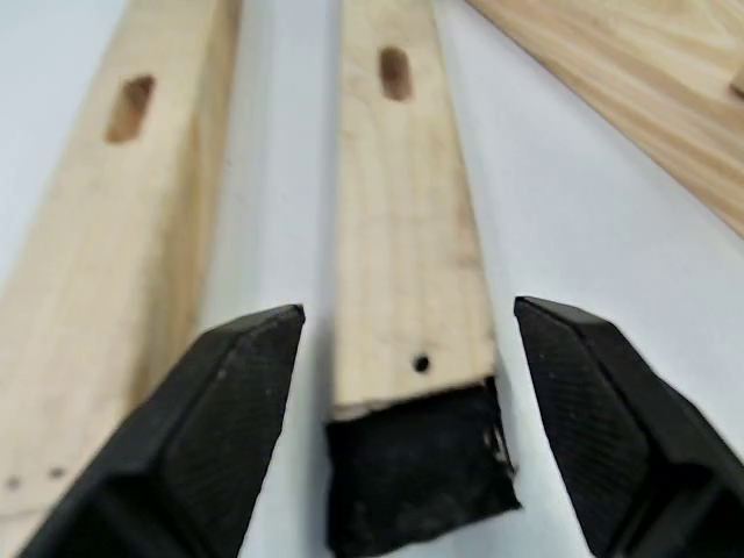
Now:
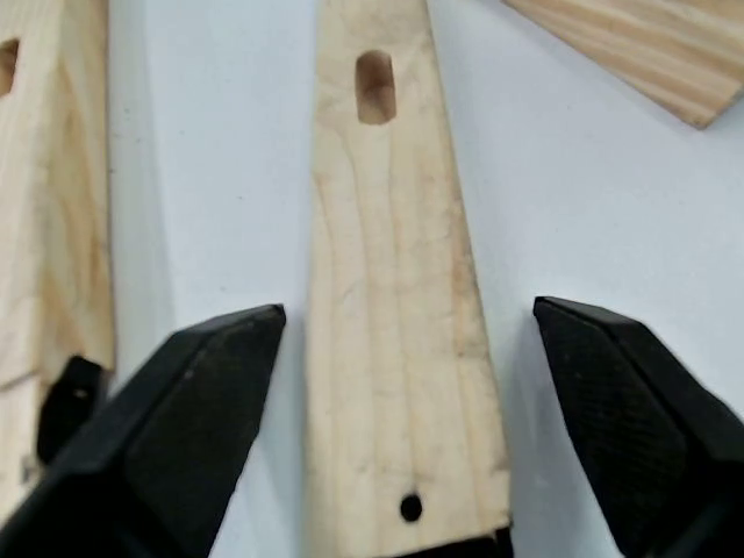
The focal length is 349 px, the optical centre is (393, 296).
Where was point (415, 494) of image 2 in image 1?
moved
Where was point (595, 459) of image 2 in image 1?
on the gripper
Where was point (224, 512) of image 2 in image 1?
on the gripper
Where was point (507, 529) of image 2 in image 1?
on the gripper
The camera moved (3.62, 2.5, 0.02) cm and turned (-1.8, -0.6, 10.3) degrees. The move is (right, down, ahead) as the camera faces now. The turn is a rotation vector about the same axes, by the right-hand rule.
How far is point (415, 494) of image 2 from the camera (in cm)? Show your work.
In image 1: it moved, so can't triangulate
Estimated depth: about 6.6 cm
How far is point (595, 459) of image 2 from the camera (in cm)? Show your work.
In image 1: it moves with the camera, so can't triangulate
Estimated depth: about 7.3 cm
